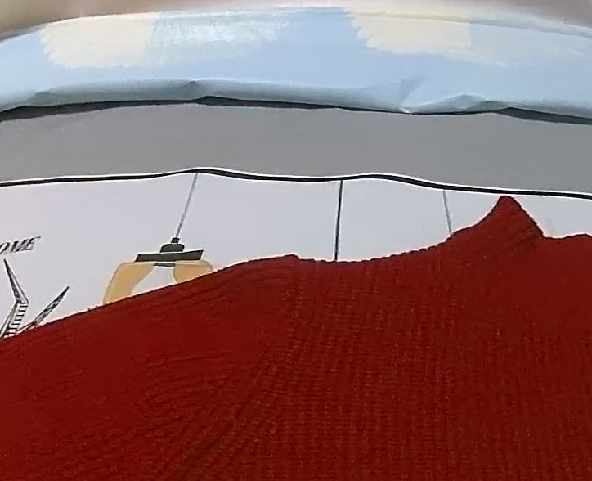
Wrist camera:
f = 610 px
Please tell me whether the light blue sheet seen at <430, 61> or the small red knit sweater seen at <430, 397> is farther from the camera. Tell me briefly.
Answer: The light blue sheet, I'd say.
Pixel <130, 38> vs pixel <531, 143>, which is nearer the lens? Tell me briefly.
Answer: Pixel <531, 143>, I think.
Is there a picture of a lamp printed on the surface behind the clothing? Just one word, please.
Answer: Yes
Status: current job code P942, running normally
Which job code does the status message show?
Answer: The job code shown is P942.
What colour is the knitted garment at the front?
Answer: Deep red
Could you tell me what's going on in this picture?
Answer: A red ribbed knit garment lies across a white surface printed with a hanging lamp and other dark line drawings. Behind it are a plain grey band and a pale blue material with cream patches along the top.
